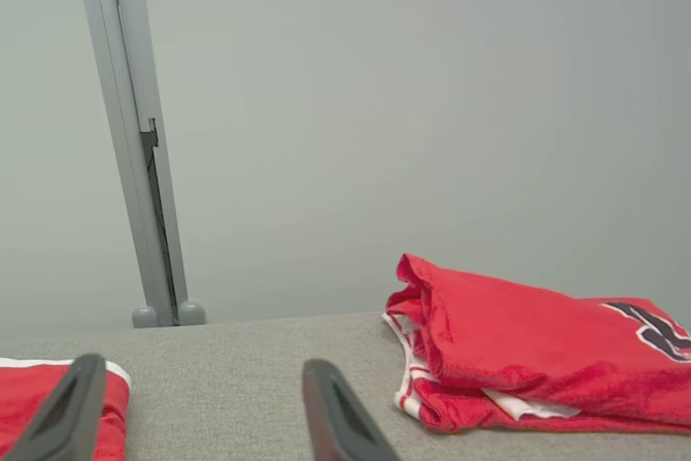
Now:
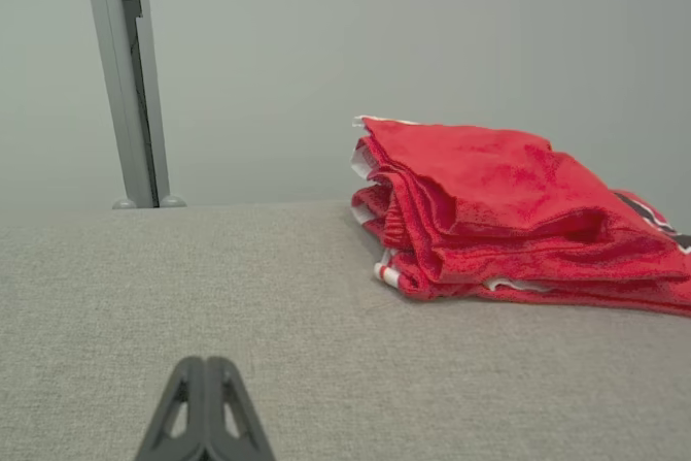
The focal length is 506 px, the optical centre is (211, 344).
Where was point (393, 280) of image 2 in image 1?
[414, 411]
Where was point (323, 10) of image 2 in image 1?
[327, 133]
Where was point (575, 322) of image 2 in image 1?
[604, 452]
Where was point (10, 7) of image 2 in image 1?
[38, 143]
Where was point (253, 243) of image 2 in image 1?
[271, 369]
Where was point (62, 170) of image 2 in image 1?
[85, 283]
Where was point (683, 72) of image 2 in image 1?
[682, 167]
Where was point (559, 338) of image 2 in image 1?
out of view
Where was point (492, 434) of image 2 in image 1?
out of view
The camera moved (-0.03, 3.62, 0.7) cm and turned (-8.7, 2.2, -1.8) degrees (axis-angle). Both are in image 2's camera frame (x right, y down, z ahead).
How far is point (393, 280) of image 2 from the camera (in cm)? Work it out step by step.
Match in image 1: (414, 411)
Lens distortion: small
With the camera's turn undone = (414, 411) rotated by (8.7, -2.2, 1.8) degrees = (389, 339)
Parallax in y = 339 - 280 = 59 px
Pixels from centre = 339 - 344 = -5 px
Depth = (focal length * move down - pixels from centre * move ahead) / parallax = (506 * 3.62 - (-5) * 0.7) / 59 = (1831.72 - (-3.5)) / 59 = 1835.22 / 59 = 31.1 cm
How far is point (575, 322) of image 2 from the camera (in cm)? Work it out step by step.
Match in image 1: (604, 452)
Lens distortion: too large to triangulate
Depth by eye ~ 28.4 cm
